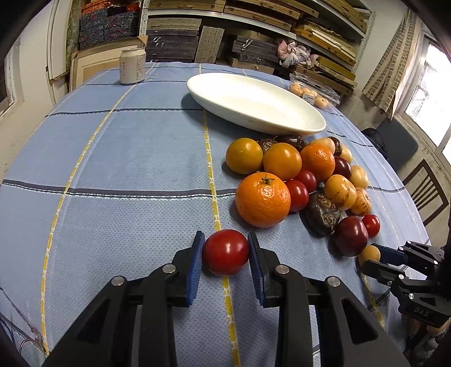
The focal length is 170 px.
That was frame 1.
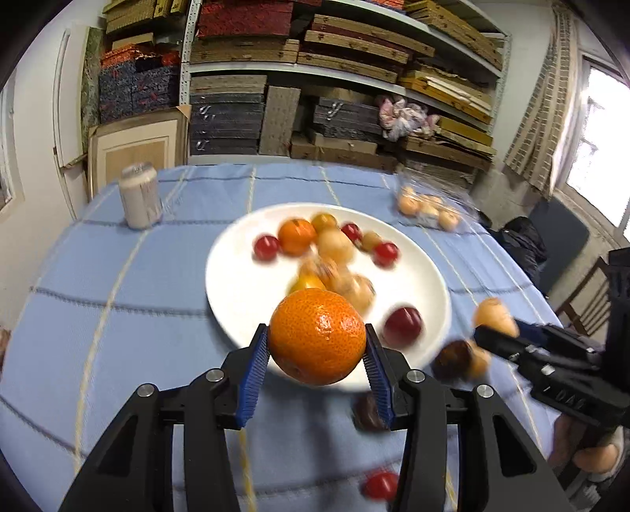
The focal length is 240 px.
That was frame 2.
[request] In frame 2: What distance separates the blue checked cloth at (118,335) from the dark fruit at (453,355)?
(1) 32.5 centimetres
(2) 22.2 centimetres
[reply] 1
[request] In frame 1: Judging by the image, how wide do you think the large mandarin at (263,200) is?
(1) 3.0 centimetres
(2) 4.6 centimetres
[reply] 2
